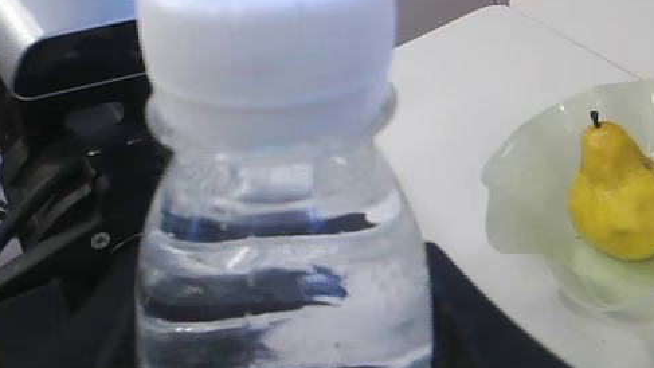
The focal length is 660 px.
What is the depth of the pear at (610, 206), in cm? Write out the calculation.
Actual span ≈ 6.4 cm
Endpoints: (585, 236), (650, 160)
Apparent span = sqrt((650 - 585)^2 + (236 - 160)^2) = 100 px
Distance from the camera = focal length * actual span / apparent span = 660 * 6.4 / 100 = 42.2 cm
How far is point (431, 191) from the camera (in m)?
0.582
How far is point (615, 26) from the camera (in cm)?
68.3
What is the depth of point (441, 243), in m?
0.521
